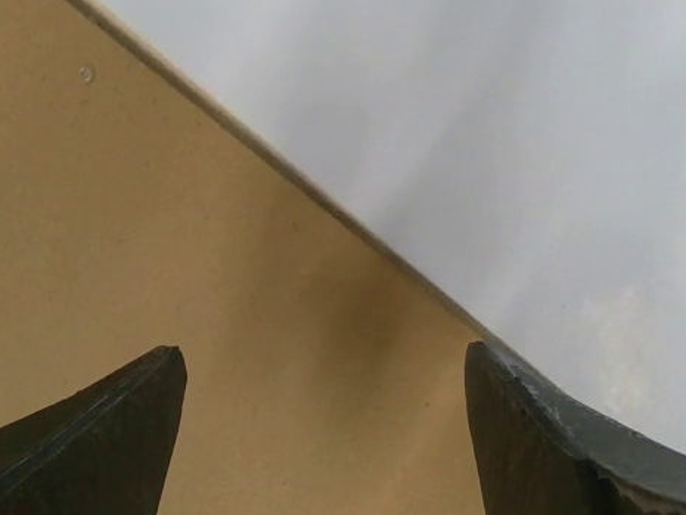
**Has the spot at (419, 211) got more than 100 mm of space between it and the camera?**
yes

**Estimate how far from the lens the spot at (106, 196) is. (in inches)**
7.8 in

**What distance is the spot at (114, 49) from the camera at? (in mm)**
194 mm

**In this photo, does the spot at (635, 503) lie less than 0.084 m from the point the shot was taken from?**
yes

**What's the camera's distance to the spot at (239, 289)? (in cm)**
19.7 cm

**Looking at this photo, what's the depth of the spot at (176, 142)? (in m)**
0.195 m

